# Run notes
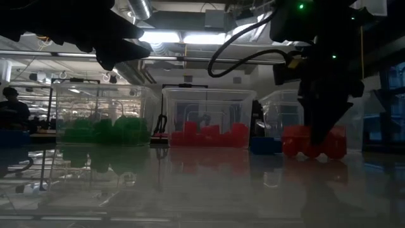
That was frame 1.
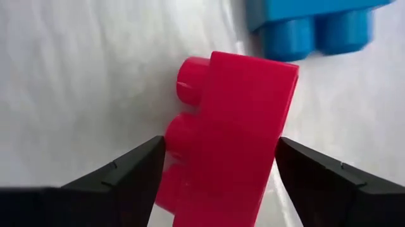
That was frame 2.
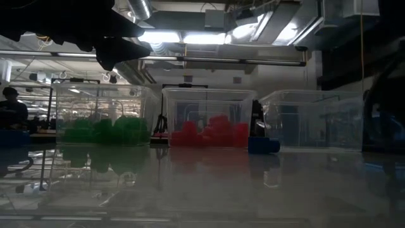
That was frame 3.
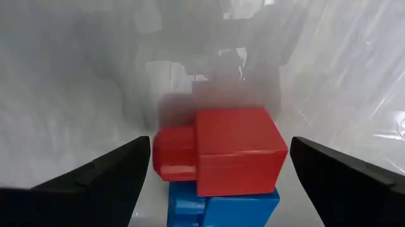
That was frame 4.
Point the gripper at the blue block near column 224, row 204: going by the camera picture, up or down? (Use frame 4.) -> Down
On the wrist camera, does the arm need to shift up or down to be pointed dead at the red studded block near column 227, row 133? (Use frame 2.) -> Up
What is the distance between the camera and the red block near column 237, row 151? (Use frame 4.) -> About 90 mm
